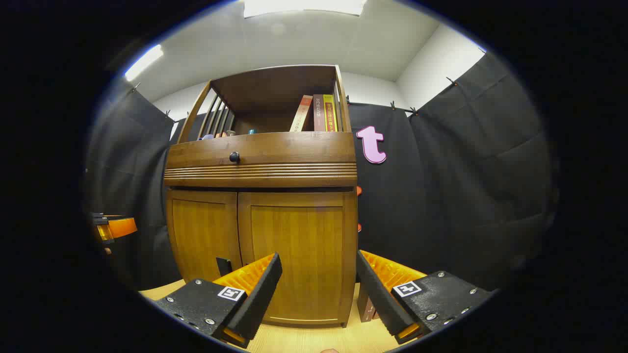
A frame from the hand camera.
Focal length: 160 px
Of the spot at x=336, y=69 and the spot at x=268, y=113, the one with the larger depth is the spot at x=268, y=113.
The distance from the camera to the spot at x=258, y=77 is 22.1 in.
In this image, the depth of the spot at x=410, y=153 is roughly 37.6 in.
